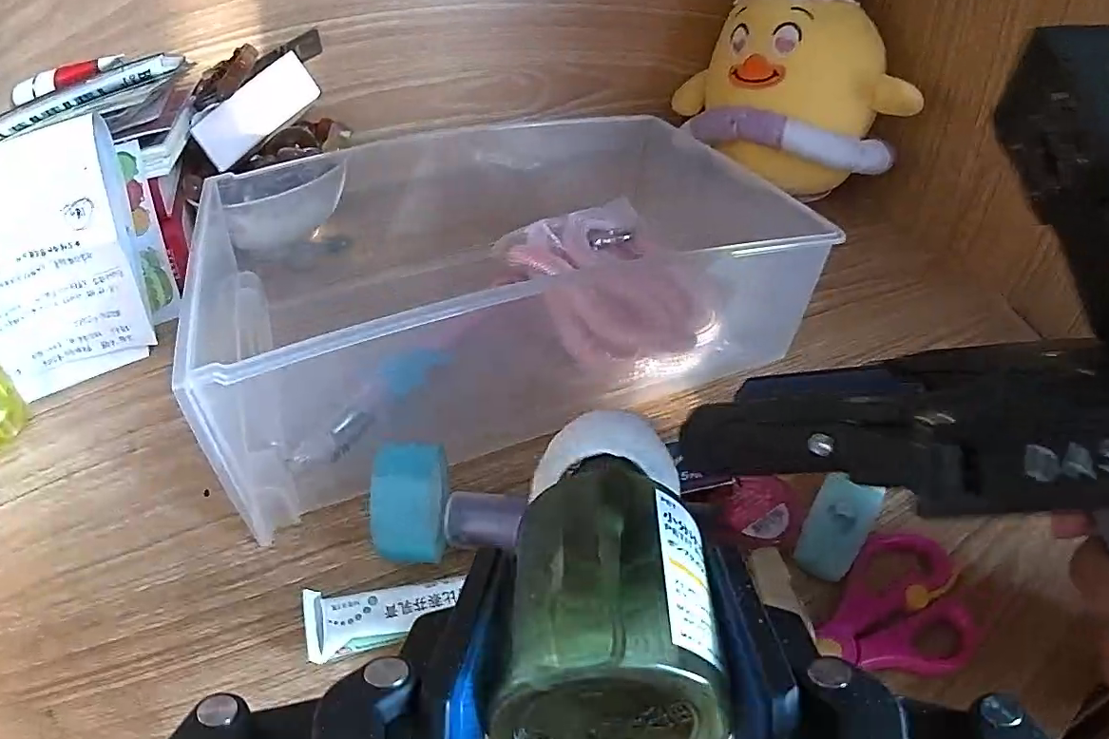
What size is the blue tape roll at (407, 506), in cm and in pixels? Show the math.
Real size ≈ 3.7 cm
Opposite edges: (404, 563), (412, 442)
Size in the image = √((412 − 404)² + (563 − 442)²) = 121 px
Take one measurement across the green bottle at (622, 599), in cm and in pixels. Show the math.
Real size ≈ 3.2 cm
Opposite edges: (514, 599), (709, 599)
Size in the image = 709 − 514 = 195 px
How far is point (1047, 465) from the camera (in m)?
0.08
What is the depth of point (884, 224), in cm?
43.5
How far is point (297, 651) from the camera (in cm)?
15.5
